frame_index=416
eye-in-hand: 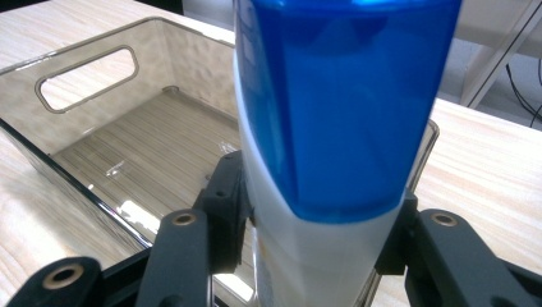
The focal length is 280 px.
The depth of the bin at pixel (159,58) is 281 mm.
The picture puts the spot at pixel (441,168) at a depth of 254 mm.
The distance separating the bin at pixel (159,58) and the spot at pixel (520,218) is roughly 352 mm.
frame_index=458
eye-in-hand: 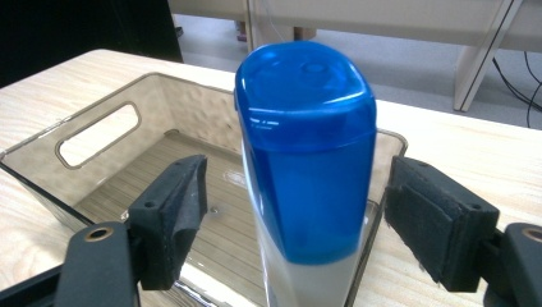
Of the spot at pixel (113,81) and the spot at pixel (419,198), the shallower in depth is the spot at pixel (419,198).
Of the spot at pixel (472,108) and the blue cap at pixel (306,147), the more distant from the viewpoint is the spot at pixel (472,108).
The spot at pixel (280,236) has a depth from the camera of 69 mm.
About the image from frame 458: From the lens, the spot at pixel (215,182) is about 277 mm away.
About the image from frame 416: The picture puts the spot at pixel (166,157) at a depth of 242 mm.
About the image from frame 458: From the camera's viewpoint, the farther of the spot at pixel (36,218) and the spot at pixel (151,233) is the spot at pixel (36,218).
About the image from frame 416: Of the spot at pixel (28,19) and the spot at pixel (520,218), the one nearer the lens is the spot at pixel (520,218).
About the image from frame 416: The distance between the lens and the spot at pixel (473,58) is 1670 mm.
